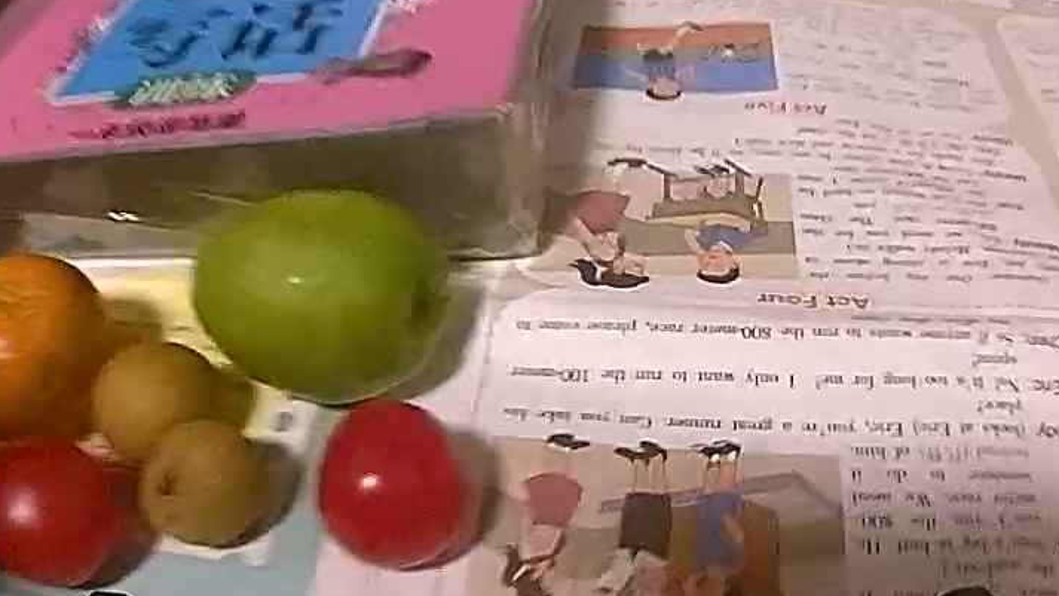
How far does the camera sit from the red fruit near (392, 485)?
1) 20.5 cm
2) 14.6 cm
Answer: 2
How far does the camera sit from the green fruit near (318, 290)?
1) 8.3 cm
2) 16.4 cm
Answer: 2
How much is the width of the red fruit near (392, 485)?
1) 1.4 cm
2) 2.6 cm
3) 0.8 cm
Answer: 2
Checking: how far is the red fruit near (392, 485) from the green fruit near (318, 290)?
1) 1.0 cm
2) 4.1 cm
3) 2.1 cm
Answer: 2
